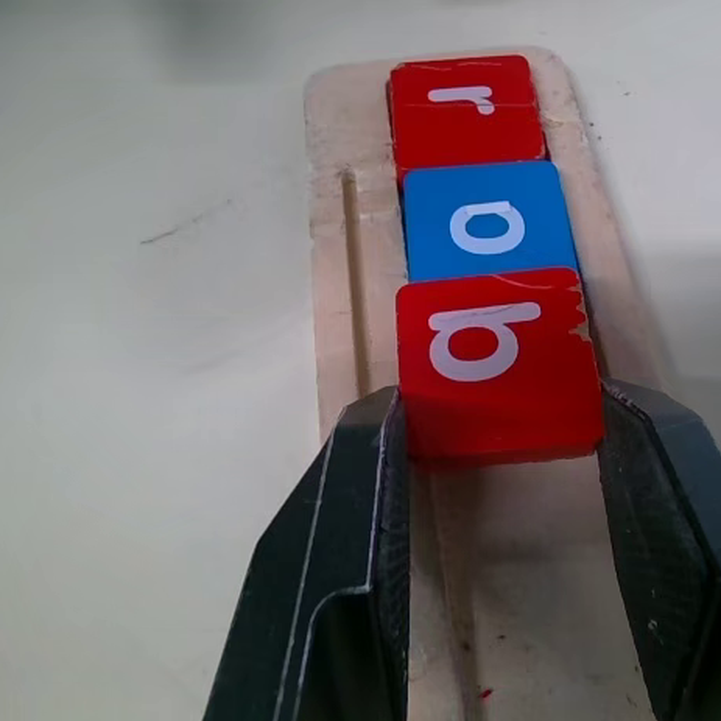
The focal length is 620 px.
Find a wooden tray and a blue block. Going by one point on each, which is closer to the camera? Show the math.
Wooden tray: at (522, 650), depth ≈ 9.2 cm
Blue block: at (488, 218), depth ≈ 11.7 cm
Compare the depths: 9.2 < 11.7
Closer to the camera: wooden tray
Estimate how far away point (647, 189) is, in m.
0.13
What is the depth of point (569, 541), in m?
0.10
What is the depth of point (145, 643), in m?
0.10
